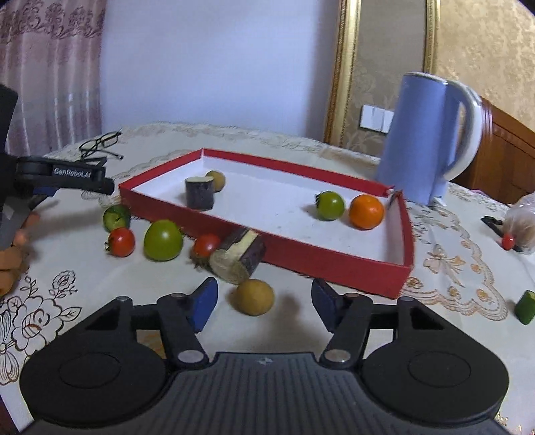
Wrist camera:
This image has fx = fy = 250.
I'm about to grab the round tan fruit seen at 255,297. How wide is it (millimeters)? approx. 27 mm
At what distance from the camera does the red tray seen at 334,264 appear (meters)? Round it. approx. 0.19 m
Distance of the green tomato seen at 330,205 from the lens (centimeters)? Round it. approx. 28 cm
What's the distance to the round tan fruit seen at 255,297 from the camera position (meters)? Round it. approx. 0.16 m
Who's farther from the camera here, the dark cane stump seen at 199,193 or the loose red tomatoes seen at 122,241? the dark cane stump
